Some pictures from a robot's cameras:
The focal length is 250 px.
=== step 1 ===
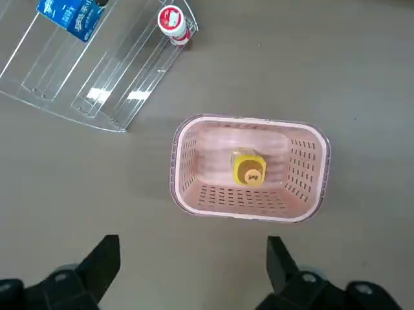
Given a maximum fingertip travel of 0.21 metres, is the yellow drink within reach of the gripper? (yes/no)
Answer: no
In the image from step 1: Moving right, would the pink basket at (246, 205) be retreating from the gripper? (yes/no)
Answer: yes
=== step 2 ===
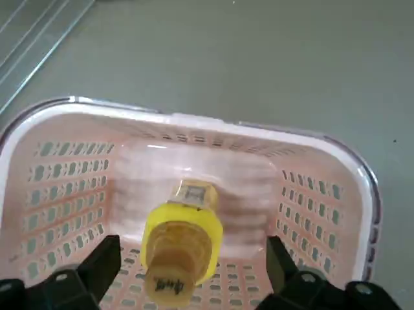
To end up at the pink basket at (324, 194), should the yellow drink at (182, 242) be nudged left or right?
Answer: right
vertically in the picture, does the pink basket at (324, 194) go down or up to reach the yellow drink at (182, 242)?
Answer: down
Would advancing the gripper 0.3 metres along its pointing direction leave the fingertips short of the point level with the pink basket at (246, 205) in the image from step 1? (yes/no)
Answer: yes
